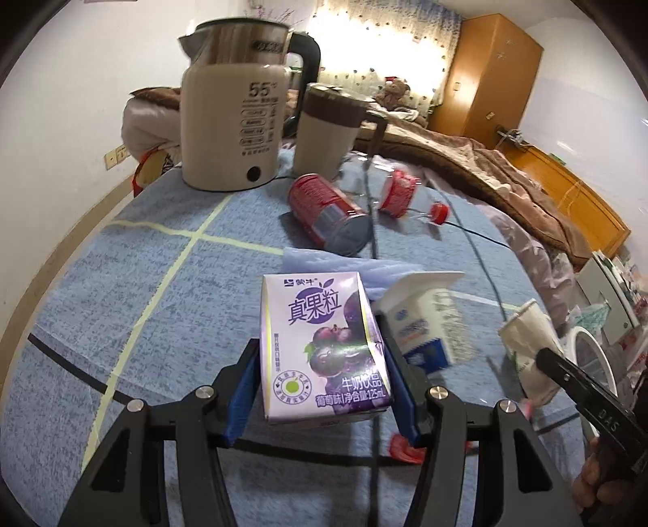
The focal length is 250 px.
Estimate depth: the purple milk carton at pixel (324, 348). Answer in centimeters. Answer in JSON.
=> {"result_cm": 9.8}
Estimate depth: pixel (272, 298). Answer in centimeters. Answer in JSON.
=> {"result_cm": 11.0}
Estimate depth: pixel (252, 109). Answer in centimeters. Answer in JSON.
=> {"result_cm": 21.4}
